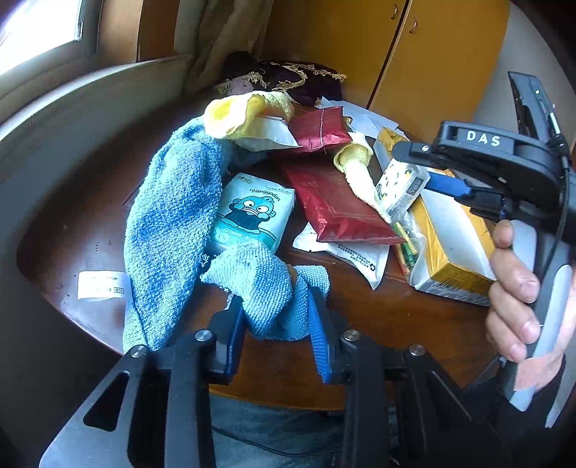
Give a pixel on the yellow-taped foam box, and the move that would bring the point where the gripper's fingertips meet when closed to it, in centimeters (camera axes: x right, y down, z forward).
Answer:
[450,245], offset (22.7, -2.3, 9.4)

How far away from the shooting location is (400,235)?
0.179m

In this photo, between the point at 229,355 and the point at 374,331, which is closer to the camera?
the point at 229,355

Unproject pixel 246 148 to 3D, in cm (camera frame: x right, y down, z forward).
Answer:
(-2.5, -7.4, 17.6)

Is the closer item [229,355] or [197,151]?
[229,355]

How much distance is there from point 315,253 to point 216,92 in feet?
1.372

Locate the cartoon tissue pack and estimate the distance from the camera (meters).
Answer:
[252,216], 0.148 meters

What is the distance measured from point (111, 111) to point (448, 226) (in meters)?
0.482

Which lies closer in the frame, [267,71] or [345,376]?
[345,376]

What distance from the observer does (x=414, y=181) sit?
16.4cm

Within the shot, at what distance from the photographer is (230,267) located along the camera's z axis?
0.107 metres

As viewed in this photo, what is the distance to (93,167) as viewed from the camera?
170 mm

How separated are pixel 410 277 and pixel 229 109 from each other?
0.203 meters

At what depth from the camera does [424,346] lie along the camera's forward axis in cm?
13.1

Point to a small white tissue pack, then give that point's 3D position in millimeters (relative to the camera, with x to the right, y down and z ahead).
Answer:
(400, 184), at (113, -48, 177)

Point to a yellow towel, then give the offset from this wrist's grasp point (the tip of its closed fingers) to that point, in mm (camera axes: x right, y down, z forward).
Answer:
[234, 113], offset (-29, -119, 4)

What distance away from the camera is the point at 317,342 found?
84 millimetres

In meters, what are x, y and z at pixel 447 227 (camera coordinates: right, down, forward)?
(0.245, -0.012, 0.250)

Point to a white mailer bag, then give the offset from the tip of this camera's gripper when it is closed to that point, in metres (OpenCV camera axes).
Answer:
(353, 252), offset (0.058, -0.023, 0.029)

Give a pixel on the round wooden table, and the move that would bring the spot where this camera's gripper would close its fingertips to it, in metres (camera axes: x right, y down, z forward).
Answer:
(360, 302), offset (0.060, 0.013, 0.016)

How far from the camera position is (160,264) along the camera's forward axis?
0.363 ft

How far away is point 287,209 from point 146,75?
0.287 meters

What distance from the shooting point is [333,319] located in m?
0.089
